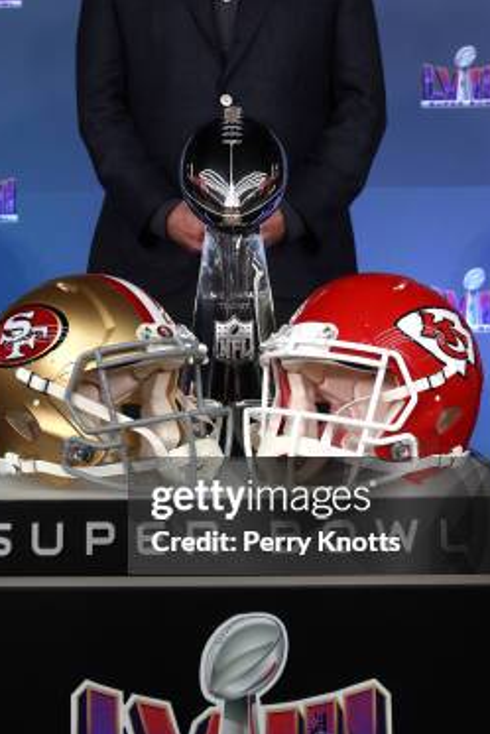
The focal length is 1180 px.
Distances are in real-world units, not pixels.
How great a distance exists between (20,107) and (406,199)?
119 centimetres

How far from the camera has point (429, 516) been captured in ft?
3.24

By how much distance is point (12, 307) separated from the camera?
1251 mm

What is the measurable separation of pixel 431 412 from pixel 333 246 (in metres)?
0.96

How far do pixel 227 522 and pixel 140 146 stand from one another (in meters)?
1.09

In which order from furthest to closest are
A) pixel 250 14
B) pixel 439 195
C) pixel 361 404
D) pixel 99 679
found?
pixel 439 195
pixel 250 14
pixel 361 404
pixel 99 679

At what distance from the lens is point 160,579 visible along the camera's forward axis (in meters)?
0.98

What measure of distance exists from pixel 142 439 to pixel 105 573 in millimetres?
200

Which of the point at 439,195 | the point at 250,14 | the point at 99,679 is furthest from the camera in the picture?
the point at 439,195

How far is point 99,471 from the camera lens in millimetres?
1134

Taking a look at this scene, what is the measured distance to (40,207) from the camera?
139 inches

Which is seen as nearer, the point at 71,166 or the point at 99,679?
the point at 99,679

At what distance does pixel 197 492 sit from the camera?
988mm

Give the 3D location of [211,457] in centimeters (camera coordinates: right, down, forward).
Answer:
(-3, 9, 113)

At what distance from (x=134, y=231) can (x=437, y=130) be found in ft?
5.90

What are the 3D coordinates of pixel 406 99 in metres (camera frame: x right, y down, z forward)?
(0.48, -0.79, 3.49)

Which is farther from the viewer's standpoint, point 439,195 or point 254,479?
point 439,195

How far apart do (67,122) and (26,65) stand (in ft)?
0.72

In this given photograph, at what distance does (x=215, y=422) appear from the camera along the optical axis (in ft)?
4.16

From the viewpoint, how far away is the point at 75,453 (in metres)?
1.12

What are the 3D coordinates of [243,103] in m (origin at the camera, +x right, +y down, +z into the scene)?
(0.00, -0.46, 2.04)

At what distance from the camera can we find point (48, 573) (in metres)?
0.98

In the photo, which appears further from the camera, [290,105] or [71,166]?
[71,166]
